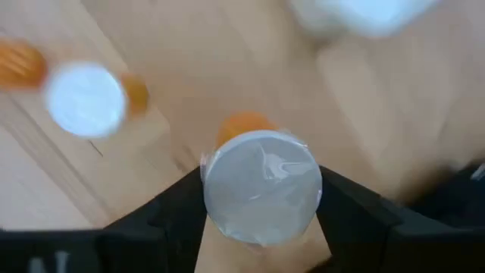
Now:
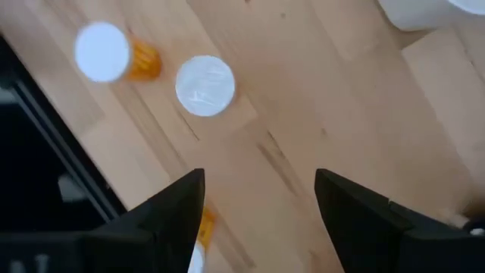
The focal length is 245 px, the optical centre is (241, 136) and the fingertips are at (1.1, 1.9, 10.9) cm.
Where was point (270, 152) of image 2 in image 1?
[187, 166]
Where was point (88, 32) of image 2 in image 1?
out of view
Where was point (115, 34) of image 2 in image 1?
out of view
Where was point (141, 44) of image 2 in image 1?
[18, 46]
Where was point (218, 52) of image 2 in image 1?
[120, 57]
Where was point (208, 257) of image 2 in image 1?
out of view
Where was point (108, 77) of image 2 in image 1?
out of view
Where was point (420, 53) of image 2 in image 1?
[333, 62]
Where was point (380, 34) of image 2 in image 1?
[295, 41]
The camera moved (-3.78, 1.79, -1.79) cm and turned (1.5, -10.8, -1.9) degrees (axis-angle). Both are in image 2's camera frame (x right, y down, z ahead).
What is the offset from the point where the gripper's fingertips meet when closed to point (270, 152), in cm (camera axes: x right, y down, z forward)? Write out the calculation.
Match in image 1: (187, 166)
Lens distortion: small
With the camera's turn undone = (187, 166) rotated by (-1.5, 10.8, 1.9) degrees = (233, 171)
Disparity in x = 233 - 270 = -37 px
Pixels from centre = 233 - 241 = -8 px
Depth = (focal length * move right - pixels from centre * move ahead) / disparity = (245 * (-3.78) - (-8) * (-1.79)) / (-37) = (-926.1 - 14.32) / (-37) = -940.42 / (-37) = 25.4 cm
Right of the camera = (x - centre x) * depth / focal length = (270 - 241) * 25.4 / 245 = 3.0 cm
Down from the camera = (y - centre y) * depth / focal length = (152 - 136) * 25.4 / 245 = 1.7 cm
From the fingertips = (right, down, depth) - fingertips = (3.0, 1.7, 25.4) - (1.1, 1.9, 10.9) = (1.9, -0.2, 14.5) cm
Between the fingers? no
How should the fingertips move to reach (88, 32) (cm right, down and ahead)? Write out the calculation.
Match in image 1: out of view, so can't triangulate
Estimated depth: about 18.5 cm
Right of the camera: about -11.8 cm
Down from the camera: about -8.0 cm
From the fingertips = (right, down, depth) - fingertips = (-11.8, -8.0, 18.5) - (1.1, 1.9, 10.9) = (-12.9, -9.9, 7.6) cm
Between the fingers? no
